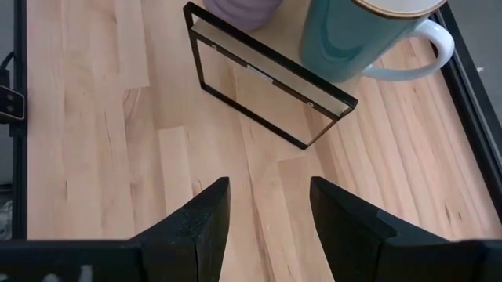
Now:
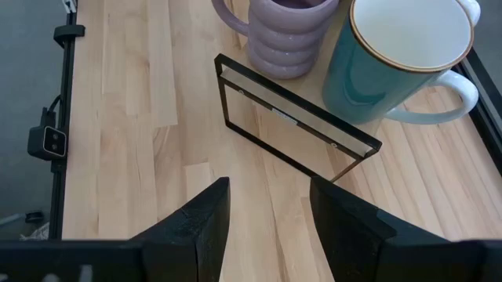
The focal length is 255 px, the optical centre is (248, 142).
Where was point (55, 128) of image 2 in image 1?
[10, 88]
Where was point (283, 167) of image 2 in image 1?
[260, 130]
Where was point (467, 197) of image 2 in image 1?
[435, 159]
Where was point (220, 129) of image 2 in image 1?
[194, 90]
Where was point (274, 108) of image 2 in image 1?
[249, 65]
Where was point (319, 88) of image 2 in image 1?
[296, 41]
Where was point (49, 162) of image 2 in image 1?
[7, 125]
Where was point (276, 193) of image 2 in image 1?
[253, 156]
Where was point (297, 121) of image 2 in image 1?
[273, 79]
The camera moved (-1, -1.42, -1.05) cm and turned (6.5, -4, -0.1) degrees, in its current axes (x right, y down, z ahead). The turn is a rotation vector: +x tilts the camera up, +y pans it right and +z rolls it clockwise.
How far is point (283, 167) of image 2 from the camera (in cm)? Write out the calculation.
Match in image 1: (260, 130)
Lens distortion: small
Without the rotation = (260, 130) rotated by (-6.5, 4, 0.1) degrees = (278, 159)
Parallax in y = 159 - 167 = -8 px, too small to triangulate
Depth by eye ≈ 43.1 cm
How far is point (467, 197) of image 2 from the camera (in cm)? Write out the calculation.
Match in image 1: (435, 159)
Lens distortion: small
Without the rotation = (435, 159) rotated by (-6.5, 4, 0.1) degrees = (467, 191)
Parallax in y = 191 - 197 = -6 px, too small to triangulate
Depth by eye ≈ 41.6 cm
